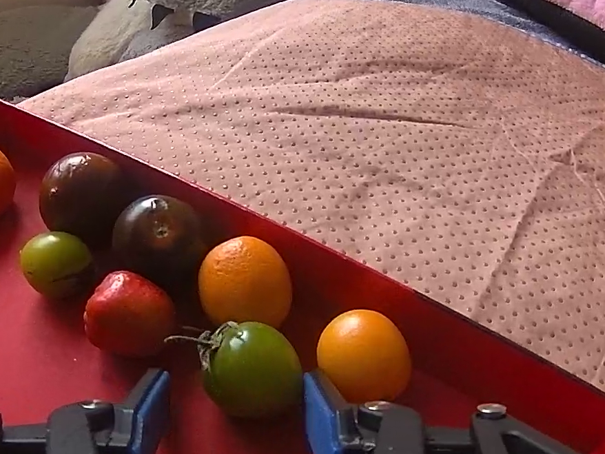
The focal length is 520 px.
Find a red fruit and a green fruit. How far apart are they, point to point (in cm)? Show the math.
Red fruit: pixel (128, 313), depth ~ 16.5 cm
Green fruit: pixel (56, 262), depth ~ 18.6 cm
Difference across the image ~ 3.6 cm
Depth difference = 18.6 - 16.5 = 2.1 cm
Straight-line distance = sqrt(difference across the image**2 + depth difference**2) = sqrt(3.6**2 + 2.1**2) = 4.2 cm
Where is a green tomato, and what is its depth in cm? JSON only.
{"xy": [251, 369], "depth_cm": 14.7}
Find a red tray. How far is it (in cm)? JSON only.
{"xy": [16, 367], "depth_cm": 17.8}
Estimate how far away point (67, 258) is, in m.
0.188
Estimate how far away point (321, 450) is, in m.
0.105
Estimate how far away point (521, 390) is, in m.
0.155
